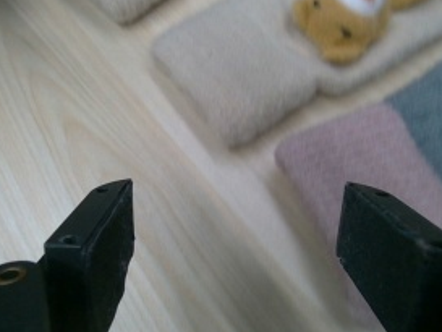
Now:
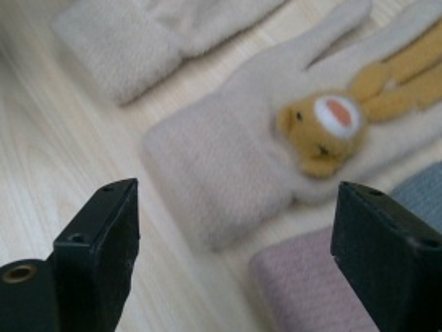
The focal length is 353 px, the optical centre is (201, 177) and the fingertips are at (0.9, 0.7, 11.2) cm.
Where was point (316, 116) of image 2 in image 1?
out of view
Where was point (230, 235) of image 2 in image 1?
[252, 128]
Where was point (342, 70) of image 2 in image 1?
out of view
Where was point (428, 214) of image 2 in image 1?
out of view
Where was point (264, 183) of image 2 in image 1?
[285, 73]
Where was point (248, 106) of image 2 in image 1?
[260, 4]
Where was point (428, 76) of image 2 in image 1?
out of view
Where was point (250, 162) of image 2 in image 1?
[267, 55]
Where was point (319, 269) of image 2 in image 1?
[355, 147]
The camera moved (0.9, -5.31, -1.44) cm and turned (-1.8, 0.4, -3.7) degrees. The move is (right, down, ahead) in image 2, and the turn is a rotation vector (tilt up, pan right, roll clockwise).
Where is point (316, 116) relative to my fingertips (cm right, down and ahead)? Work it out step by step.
Match in image 1: out of view, so can't triangulate
Depth by eye ≈ 17.0 cm
Right of the camera = (x - centre x) × depth / focal length = (316 - 201) × 17.0 / 353 = 5.5 cm
Down from the camera = (y - centre y) × depth / focal length = (116 - 177) × 17.0 / 353 = -2.9 cm
Offset = (right, down, depth) - fingertips = (5.5, -2.9, 17.0) - (0.9, 0.7, 11.2) = (4.6, -3.6, 5.8) cm
Between the fingers? no
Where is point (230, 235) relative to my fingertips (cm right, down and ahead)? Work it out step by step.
Match in image 1: (252, 128)
Lens distortion: small
Corrected for the turn = (252, 128) rotated by (1.8, -0.4, 3.7) degrees = (253, 120)
Shift in y = 120 - 235 = -115 px
Pixels from centre = 120 - 177 = -57 px
Depth = (focal length × move down - pixels from centre × move ahead) / shift = (353 × (-5.31) - (-57) × (-1.44)) / (-115) = (-1874.43 - 82.08) / (-115) = -1956.51 / (-115) = 17.0 cm
Right of the camera = (x - centre x) × depth / focal length = (230 - 201) × 17.0 / 353 = 1.4 cm
Down from the camera = (y - centre y) × depth / focal length = (235 - 177) × 17.0 / 353 = 2.8 cm
Offset = (right, down, depth) - fingertips = (1.4, 2.8, 17.0) - (0.9, 0.7, 11.2) = (0.5, 2.1, 5.8) cm
Between the fingers? no
